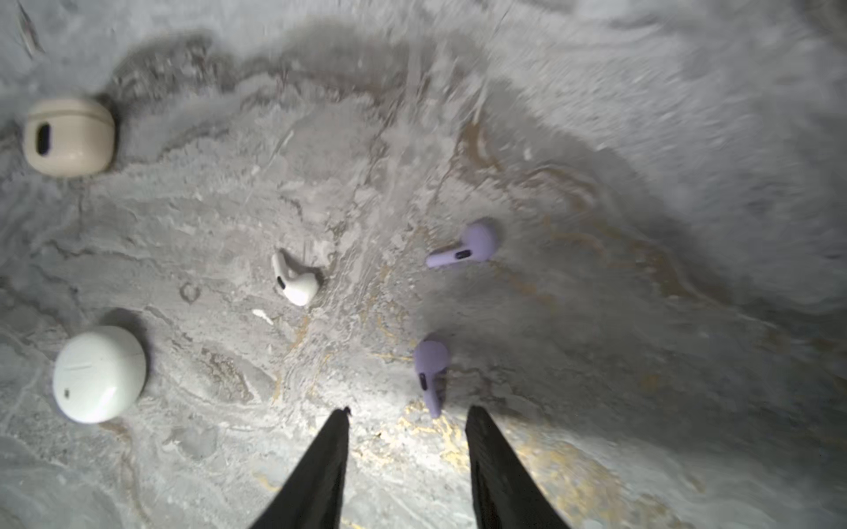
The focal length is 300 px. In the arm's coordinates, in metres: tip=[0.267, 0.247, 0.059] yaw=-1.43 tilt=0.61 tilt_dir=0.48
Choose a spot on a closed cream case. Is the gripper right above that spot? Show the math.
Closed cream case: at (69, 137)
Going straight down, the gripper lands at: (423, 388)
Gap right in the image ≈ -0.208 m
Gap up in the image ≈ 0.125 m
Image right, in the arm's axes = (cos(yaw), sin(yaw)) = (cos(-1.43), sin(-1.43)) = (0.140, -0.990)
Image up, in the arm's axes = (-sin(yaw), cos(yaw)) = (0.990, 0.140)
Move = gap right · image right + gap up · image up = -0.208 · (0.140, -0.990) + 0.125 · (0.990, 0.140) = (0.095, 0.223) m
Goal = tip + move = (0.267, 0.247) + (0.095, 0.223) = (0.362, 0.470) m
Length of the move = √(0.095² + 0.223²) = 0.242 m
Lined up (within 0.02 m)? 0.242 ≥ 0.02, so no
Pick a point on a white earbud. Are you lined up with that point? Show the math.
White earbud: at (296, 279)
Going straight down, the gripper lands at: (423, 388)
Gap right in the image ≈ -0.064 m
Gap up in the image ≈ 0.045 m
Image right, in the arm's axes = (cos(yaw), sin(yaw)) = (cos(-1.43), sin(-1.43)) = (0.140, -0.990)
Image up, in the arm's axes = (-sin(yaw), cos(yaw)) = (0.990, 0.140)
Move = gap right · image right + gap up · image up = -0.064 · (0.140, -0.990) + 0.045 · (0.990, 0.140) = (0.036, 0.070) m
Goal = tip + move = (0.267, 0.247) + (0.036, 0.070) = (0.303, 0.317) m
Length of the move = √(0.036² + 0.070²) = 0.079 m
Lined up (within 0.02 m)? 0.079 ≥ 0.02, so no
